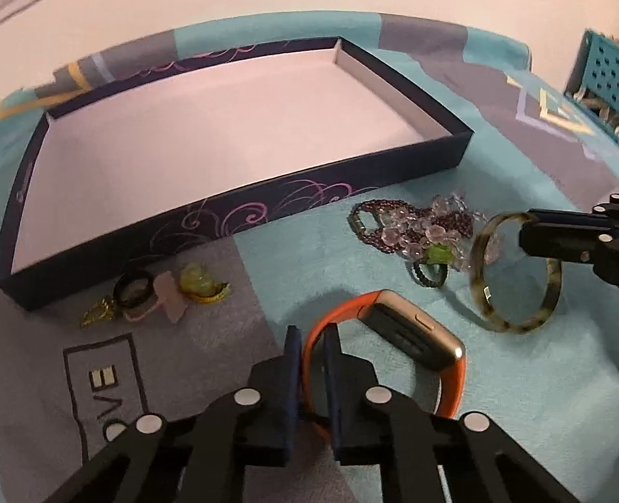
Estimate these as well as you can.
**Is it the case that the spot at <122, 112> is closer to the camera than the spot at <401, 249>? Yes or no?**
no

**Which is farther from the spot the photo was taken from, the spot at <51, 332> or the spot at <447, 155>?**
the spot at <447, 155>

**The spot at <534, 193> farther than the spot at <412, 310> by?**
about 8.0 centimeters

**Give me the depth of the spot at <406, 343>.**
about 12.5 centimeters

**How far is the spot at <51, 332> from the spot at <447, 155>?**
about 25.5 centimeters

